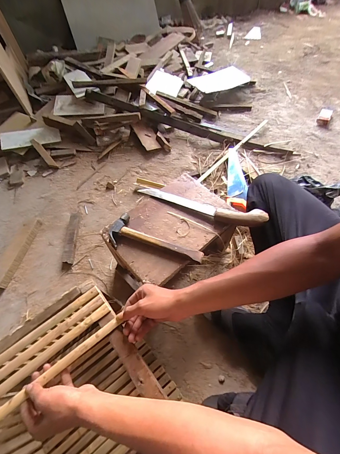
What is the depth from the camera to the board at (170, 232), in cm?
60.2
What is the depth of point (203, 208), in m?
0.604
